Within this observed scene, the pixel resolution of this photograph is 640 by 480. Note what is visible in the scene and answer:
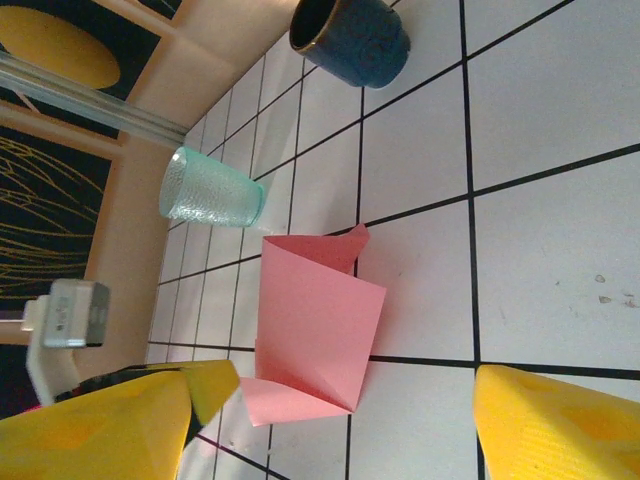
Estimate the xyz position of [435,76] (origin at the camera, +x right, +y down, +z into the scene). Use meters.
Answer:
(0.085, -0.123, 0.288)

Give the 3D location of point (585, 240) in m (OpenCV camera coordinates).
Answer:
(0.127, -0.002, 0.187)

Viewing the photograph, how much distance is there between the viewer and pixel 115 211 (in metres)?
0.73

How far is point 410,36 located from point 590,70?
0.15 meters

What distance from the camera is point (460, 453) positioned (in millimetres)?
211

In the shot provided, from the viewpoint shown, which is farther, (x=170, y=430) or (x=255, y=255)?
(x=255, y=255)

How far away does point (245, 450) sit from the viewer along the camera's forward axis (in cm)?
37.2

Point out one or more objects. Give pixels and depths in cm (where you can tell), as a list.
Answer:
- glass [210, 190]
- dark cup [350, 35]: 28.0 cm

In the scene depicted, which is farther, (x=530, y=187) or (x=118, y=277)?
(x=118, y=277)

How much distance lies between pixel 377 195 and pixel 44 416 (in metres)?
0.26

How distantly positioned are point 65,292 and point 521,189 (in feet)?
0.90

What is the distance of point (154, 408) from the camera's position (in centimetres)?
7.7

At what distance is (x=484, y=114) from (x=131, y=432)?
25.2 cm

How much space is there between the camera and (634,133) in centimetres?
18.1

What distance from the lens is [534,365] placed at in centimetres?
19.2

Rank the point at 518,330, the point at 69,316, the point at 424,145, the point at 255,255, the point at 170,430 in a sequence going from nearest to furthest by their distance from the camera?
the point at 170,430 < the point at 518,330 < the point at 69,316 < the point at 424,145 < the point at 255,255

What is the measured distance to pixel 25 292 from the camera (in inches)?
24.83

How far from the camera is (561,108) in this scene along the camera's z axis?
210 millimetres
